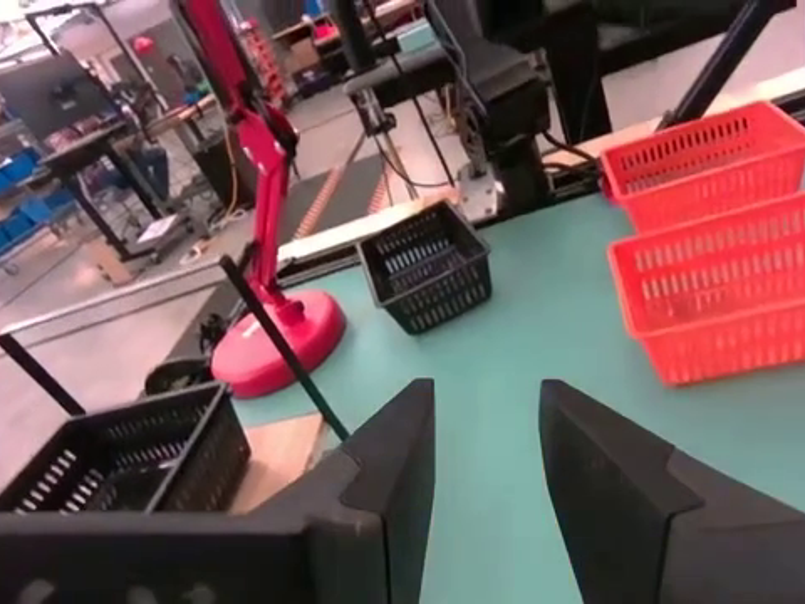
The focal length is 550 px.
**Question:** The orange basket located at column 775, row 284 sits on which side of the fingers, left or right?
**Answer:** right

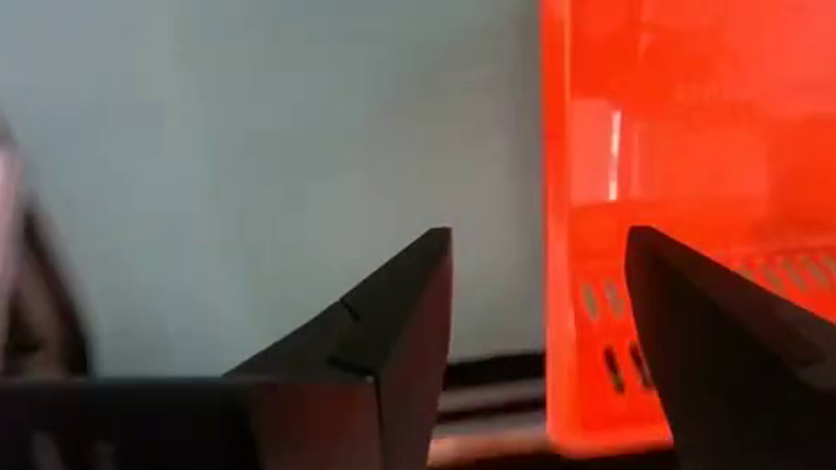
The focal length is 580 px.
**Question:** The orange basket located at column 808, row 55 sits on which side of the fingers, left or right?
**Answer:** right

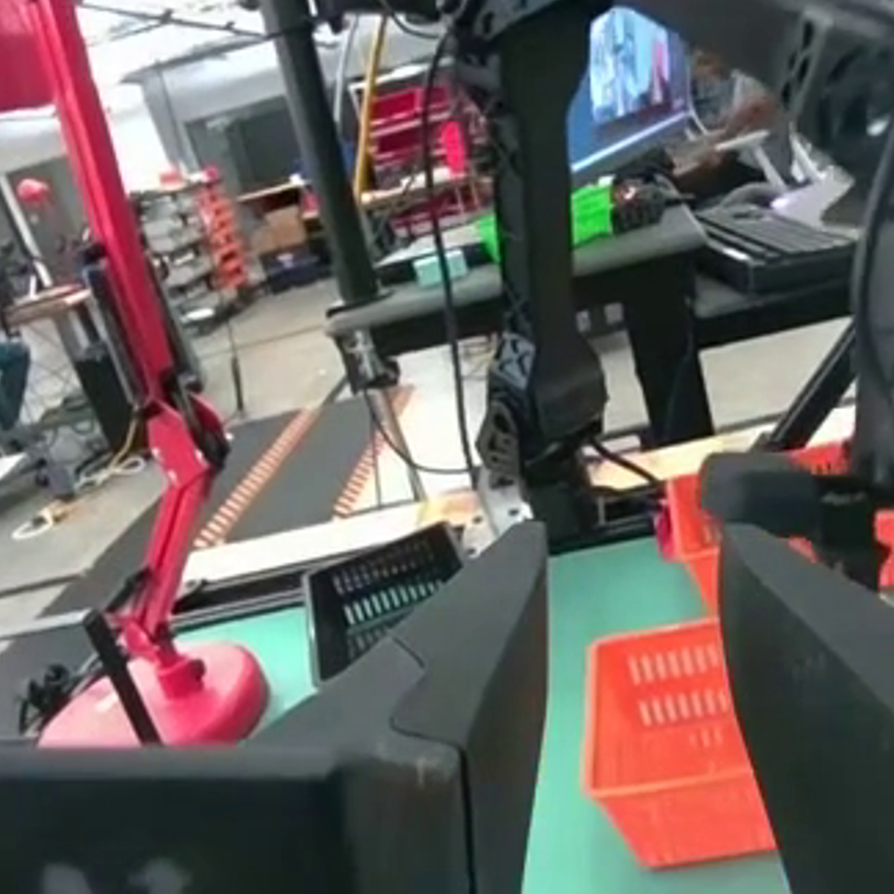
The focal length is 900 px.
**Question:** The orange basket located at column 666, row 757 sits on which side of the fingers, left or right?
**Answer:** right

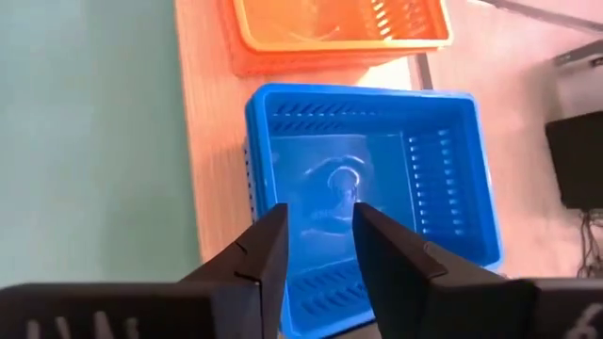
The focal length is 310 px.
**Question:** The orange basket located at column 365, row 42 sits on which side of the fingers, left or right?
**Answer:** right

